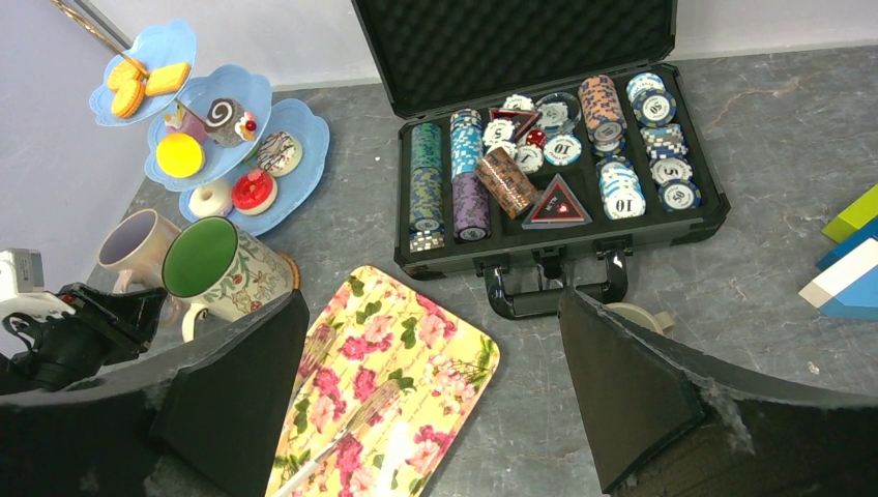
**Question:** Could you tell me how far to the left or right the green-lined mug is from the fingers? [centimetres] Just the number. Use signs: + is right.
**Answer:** -22.1

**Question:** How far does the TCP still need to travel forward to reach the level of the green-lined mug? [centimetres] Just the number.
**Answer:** 19.8

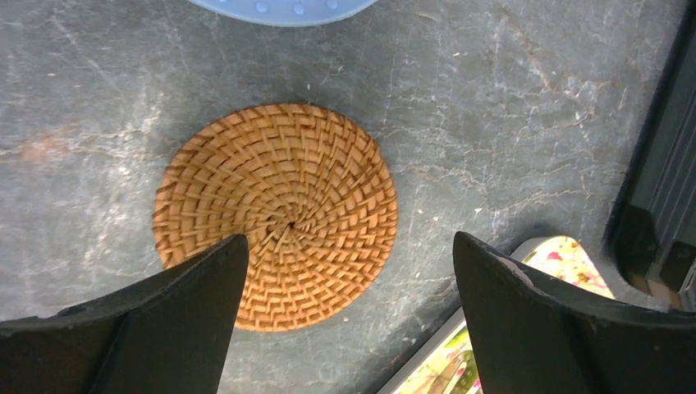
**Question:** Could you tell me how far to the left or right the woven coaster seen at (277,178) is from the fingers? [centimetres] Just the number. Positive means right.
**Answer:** -3.1

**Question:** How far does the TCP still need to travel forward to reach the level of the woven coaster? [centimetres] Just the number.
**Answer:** 2.3

